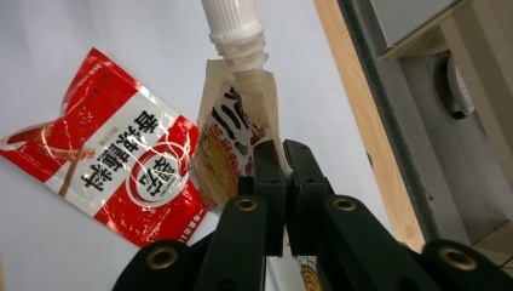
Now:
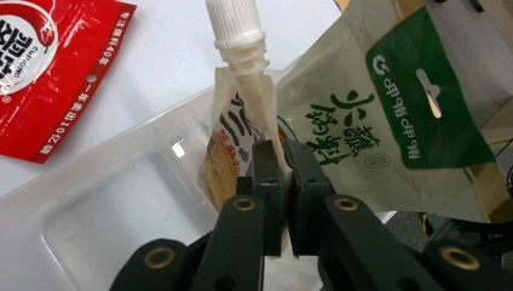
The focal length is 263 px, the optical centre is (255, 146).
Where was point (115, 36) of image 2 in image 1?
hidden
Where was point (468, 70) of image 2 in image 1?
[471, 186]
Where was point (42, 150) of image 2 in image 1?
hidden
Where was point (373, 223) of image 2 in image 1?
on the gripper
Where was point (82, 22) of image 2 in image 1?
hidden
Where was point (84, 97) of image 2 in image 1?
[197, 218]
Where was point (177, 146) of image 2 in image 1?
hidden
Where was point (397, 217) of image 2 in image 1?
out of view
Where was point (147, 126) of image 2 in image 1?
hidden
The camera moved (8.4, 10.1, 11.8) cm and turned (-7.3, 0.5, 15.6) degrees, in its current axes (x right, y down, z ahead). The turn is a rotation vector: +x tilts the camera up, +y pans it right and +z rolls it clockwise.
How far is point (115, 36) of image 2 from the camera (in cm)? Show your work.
In image 1: hidden, so can't triangulate
Depth by eye ≈ 22.8 cm
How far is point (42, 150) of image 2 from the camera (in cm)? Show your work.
In image 1: hidden, so can't triangulate
Depth by eye ≈ 18.7 cm
